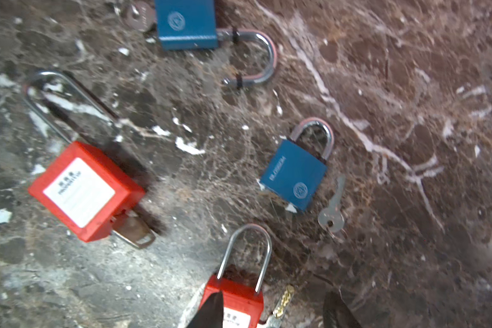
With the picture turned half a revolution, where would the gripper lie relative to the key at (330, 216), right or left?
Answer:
Right
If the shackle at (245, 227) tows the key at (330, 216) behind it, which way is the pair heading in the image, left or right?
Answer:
Left
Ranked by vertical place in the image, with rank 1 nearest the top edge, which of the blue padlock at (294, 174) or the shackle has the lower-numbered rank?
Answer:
The blue padlock
